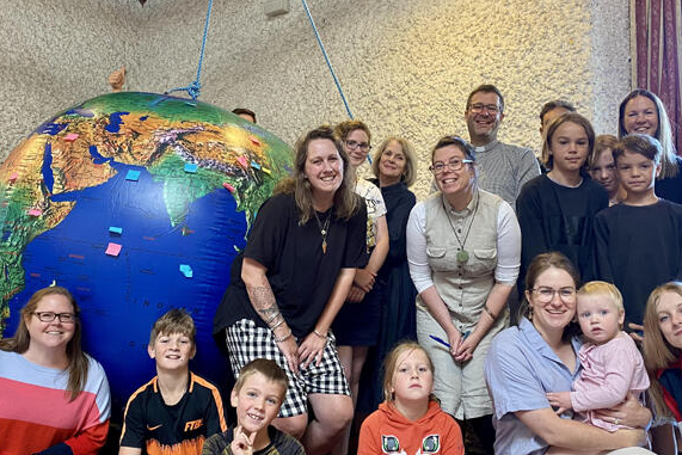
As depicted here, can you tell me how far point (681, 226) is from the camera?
7.51 feet

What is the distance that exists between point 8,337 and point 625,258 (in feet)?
7.31

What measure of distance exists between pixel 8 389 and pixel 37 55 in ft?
13.5

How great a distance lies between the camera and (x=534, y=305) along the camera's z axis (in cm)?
199

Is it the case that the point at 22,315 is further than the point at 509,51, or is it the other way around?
the point at 509,51

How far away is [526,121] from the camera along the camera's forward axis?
3.96 meters

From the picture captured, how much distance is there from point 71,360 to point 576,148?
6.37 ft

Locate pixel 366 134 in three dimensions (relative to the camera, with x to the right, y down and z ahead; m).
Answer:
(0.11, -0.40, 2.89)

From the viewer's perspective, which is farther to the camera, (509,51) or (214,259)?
(509,51)

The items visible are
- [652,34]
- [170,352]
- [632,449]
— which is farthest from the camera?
[652,34]

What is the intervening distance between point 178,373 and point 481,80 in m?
2.75

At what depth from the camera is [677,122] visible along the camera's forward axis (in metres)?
3.68

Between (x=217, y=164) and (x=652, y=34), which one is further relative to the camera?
(x=652, y=34)

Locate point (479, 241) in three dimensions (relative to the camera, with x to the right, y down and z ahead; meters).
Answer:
(0.50, 0.05, 2.40)

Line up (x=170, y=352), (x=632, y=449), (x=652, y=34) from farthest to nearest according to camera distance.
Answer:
(x=652, y=34), (x=170, y=352), (x=632, y=449)

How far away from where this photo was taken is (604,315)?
1904 mm

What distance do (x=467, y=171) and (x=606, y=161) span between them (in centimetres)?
71

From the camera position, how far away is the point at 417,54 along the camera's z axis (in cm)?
447

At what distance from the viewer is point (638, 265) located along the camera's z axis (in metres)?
2.28

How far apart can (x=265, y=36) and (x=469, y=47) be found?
1.96m

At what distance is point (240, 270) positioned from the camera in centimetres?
236

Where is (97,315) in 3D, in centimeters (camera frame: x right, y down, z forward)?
(-84, 31, 236)

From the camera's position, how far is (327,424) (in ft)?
7.71
